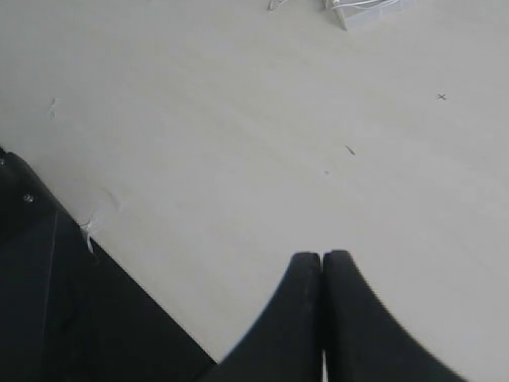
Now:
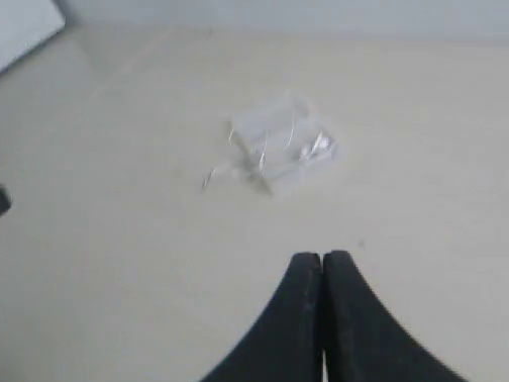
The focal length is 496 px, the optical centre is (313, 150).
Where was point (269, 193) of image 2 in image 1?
[342, 29]
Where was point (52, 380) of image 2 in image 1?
[114, 180]
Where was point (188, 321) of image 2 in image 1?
[249, 148]
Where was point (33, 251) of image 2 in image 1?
[90, 49]
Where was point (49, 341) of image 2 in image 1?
[111, 142]
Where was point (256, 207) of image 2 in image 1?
[326, 42]
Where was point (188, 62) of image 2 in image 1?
out of view
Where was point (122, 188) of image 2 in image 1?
out of view
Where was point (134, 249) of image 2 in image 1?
[195, 65]
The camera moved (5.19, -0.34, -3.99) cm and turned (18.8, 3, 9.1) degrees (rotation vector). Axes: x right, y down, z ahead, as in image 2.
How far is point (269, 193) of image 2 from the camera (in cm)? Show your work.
In image 1: (342, 29)
Lens distortion: small
Corrected for the turn = (342, 29) rotated by (-18.8, -3, -9.1) degrees = (309, 193)
Disparity in x = 309 - 269 = 40 px
Pixels from centre = 309 - 313 = -4 px
Depth = (focal length * move right - pixels from centre * move ahead) / disparity = (496 * 5.19 - (-4) * (-3.99)) / 40 = (2574.24 - 15.96) / 40 = 2558.28 / 40 = 64.0 cm
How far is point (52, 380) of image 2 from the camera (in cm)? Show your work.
In image 1: (114, 180)
Lens distortion: small
Corrected for the turn = (114, 180) rotated by (-18.8, -3, -9.1) degrees = (85, 394)
Disparity in x = 85 - 52 = 33 px
Pixels from centre = 85 - 313 = -228 px
Depth = (focal length * move right - pixels from centre * move ahead) / disparity = (496 * 5.19 - (-228) * (-3.99)) / 33 = (2574.24 - 909.72) / 33 = 1664.52 / 33 = 50.4 cm
